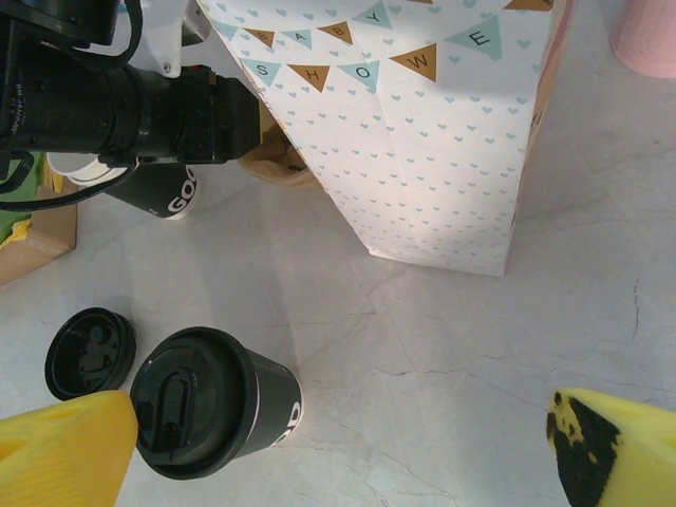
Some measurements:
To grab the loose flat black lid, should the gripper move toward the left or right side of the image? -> left
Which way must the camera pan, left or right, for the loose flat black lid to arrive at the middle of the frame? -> left
